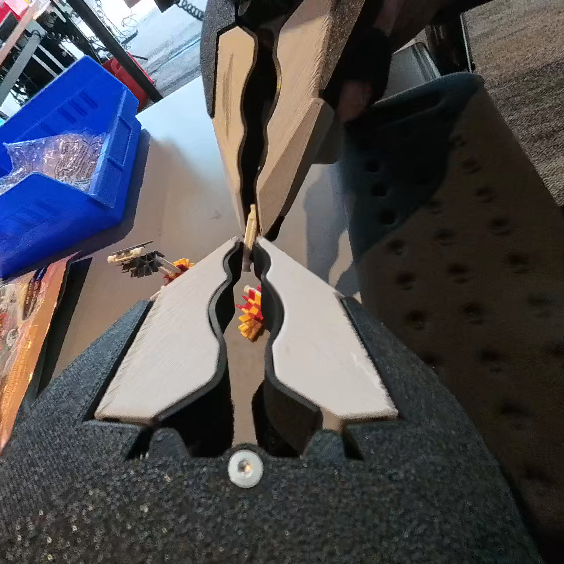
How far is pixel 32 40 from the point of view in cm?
184.5

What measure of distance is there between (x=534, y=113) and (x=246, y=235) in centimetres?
123.0

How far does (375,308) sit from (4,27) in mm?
2859

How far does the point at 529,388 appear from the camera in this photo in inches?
5.35

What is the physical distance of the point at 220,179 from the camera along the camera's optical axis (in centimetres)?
30.7

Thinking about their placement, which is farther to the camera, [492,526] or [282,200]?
[282,200]

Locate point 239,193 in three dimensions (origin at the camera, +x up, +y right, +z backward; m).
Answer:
(0.044, -0.022, -0.147)

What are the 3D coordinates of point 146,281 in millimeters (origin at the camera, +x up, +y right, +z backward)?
(1, -135, -290)

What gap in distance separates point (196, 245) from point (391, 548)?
0.265 m

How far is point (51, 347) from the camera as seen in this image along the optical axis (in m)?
0.311

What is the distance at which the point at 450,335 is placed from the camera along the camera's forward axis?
154mm

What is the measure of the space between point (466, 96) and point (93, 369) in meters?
0.254

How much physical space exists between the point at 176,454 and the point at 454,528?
4.5cm

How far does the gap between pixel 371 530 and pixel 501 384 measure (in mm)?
121

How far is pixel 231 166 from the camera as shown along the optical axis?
149mm

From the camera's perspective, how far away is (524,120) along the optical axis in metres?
0.988

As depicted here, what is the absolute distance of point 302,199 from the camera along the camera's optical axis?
25.1cm

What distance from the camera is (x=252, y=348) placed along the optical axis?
215 mm

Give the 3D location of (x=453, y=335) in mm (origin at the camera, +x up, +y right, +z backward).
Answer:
(-25, 78, -153)
